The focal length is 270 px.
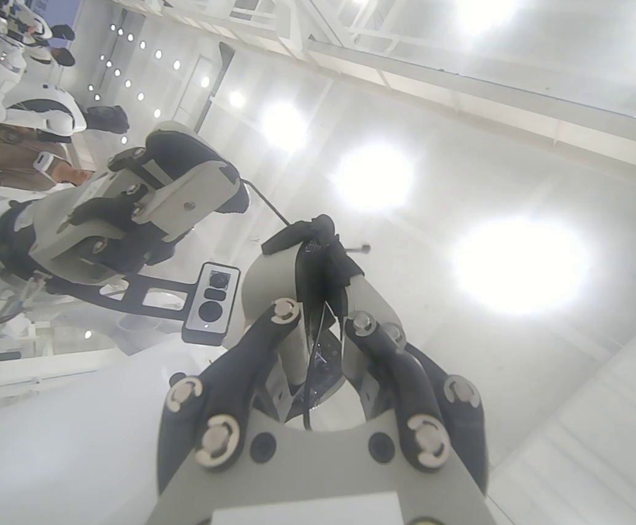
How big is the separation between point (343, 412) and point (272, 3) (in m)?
6.739

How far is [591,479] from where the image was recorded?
281.1cm

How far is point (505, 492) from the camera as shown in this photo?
3.387 metres

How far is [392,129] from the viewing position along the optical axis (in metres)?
3.768

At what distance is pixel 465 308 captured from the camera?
3223 mm

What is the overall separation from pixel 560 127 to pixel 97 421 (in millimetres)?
3579

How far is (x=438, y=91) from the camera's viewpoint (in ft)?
10.669

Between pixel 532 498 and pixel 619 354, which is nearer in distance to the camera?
pixel 619 354

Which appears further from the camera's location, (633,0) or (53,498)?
(633,0)

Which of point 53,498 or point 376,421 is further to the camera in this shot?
point 53,498

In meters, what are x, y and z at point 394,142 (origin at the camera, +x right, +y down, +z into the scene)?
(1.082, -1.697, 3.741)

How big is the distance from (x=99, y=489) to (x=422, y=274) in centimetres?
352.8

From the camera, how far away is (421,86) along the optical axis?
135.86 inches

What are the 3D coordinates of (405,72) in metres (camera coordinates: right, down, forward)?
(1.174, -2.527, 3.489)

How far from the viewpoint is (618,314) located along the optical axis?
245.6cm

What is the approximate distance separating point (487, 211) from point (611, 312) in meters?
1.454

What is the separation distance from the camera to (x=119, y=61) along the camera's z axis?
5871 mm
